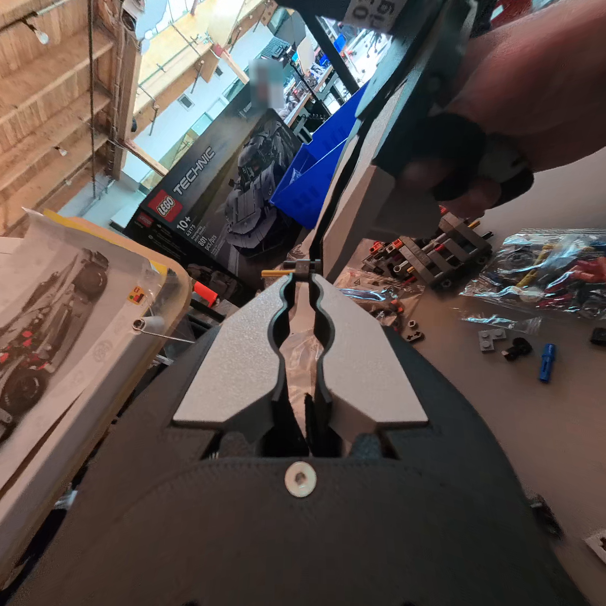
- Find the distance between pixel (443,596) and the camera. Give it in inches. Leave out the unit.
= 1.4
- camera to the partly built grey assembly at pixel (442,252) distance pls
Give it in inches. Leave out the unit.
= 9.3
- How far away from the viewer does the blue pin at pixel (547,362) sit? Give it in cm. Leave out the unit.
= 15.2
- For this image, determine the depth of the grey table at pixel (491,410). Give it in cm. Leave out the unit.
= 16.2
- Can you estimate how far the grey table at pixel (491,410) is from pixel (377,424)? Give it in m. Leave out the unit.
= 0.147
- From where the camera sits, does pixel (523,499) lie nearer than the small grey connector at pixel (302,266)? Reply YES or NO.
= YES
